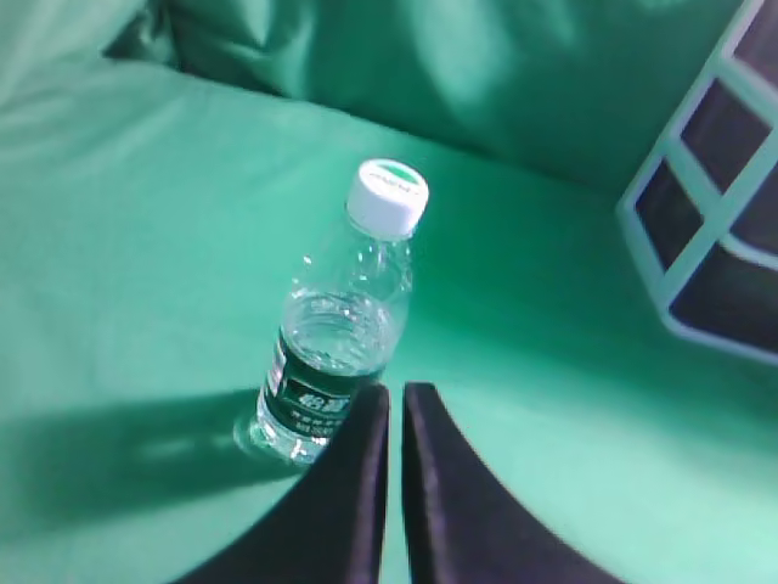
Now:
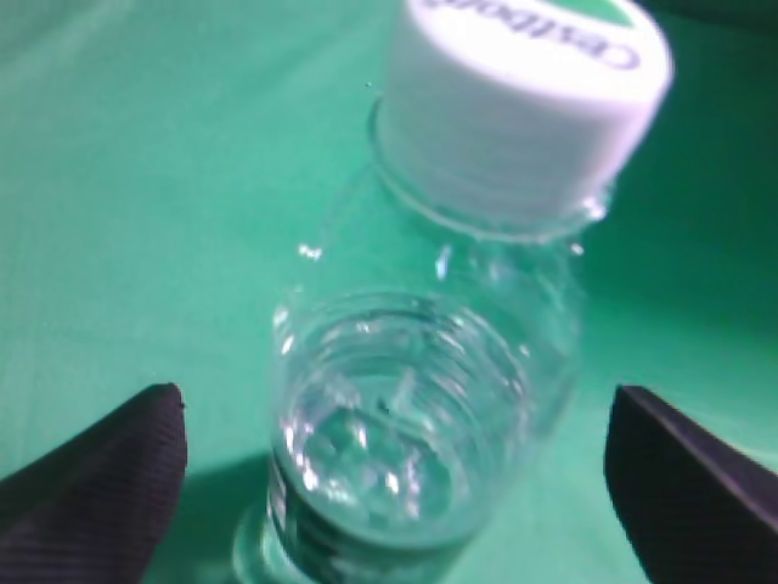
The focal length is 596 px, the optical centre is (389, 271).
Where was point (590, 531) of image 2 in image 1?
hidden
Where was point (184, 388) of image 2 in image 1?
[204, 351]
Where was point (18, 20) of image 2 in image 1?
[89, 123]
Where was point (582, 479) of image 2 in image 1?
hidden
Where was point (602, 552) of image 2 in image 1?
hidden
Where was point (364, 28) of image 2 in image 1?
[325, 156]
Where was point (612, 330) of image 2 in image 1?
[462, 351]
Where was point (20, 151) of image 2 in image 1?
[97, 208]
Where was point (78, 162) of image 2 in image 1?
[135, 219]
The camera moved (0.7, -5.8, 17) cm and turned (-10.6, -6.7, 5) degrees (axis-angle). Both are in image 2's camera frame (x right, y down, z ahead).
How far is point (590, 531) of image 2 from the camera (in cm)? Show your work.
In image 1: hidden, so can't triangulate
Depth by eye ≈ 21.4 cm
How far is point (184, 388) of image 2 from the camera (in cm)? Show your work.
In image 1: (204, 351)
Lens distortion: small
With the camera's turn undone = (204, 351) rotated by (10.6, 6.7, -5) degrees = (282, 252)
Shift in y = 252 - 388 = -136 px
Pixels from centre = 252 - 271 = -19 px
Depth = (focal length * move down - pixels from centre * move ahead) / shift = (596 * (-5.8) - (-19) * 17) / (-136) = (-3456.8 - (-323)) / (-136) = -3133.8 / (-136) = 23.0 cm
